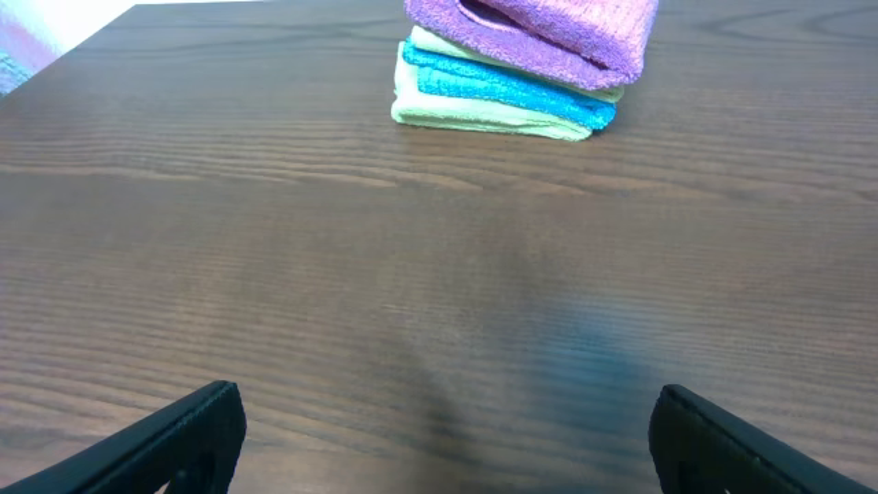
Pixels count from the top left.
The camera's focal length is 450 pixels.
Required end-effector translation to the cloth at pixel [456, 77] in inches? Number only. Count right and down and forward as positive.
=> [0.4, -1.6, 10.6]
